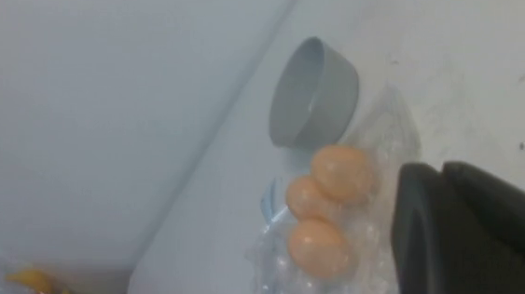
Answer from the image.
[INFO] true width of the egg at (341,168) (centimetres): 5
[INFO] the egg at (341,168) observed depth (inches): 18
